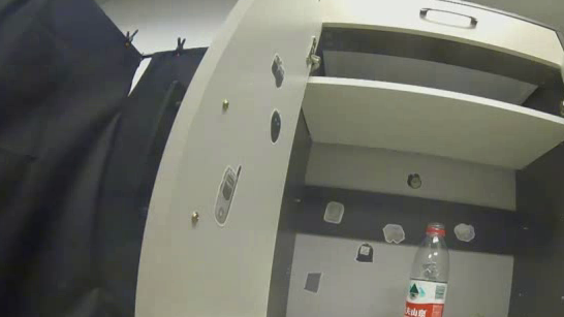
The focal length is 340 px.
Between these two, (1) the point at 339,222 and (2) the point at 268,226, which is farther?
(1) the point at 339,222

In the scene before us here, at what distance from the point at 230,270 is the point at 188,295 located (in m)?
0.076

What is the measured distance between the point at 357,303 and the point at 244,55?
0.570 meters

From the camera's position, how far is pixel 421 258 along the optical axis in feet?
1.474

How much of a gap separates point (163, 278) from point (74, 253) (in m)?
0.815

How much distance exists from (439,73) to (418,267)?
0.459 m

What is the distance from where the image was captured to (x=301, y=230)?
67.7cm

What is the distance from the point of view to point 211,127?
23.2 cm

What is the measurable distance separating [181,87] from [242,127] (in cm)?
92.7

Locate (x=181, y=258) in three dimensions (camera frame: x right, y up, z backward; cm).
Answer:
(-6.7, -6.8, -19.7)

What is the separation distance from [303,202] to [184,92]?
0.673 meters

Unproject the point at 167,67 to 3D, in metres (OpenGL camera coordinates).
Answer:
(-0.438, 0.410, -1.173)

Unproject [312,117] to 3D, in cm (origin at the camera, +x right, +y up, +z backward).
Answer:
(5.6, 9.2, -63.9)

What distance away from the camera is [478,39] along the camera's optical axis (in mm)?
492

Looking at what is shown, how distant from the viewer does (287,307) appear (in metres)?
0.621

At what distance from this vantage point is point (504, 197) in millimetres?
619

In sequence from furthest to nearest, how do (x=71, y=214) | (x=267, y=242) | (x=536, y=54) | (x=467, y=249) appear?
(x=71, y=214), (x=467, y=249), (x=536, y=54), (x=267, y=242)

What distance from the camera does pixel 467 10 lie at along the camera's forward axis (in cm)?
51.7

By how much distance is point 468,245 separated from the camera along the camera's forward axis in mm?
594

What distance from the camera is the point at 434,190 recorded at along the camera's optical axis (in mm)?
658

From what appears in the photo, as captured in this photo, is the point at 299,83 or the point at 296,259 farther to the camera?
the point at 296,259

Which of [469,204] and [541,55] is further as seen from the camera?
[469,204]

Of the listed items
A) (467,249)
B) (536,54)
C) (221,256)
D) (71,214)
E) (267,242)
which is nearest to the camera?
(221,256)
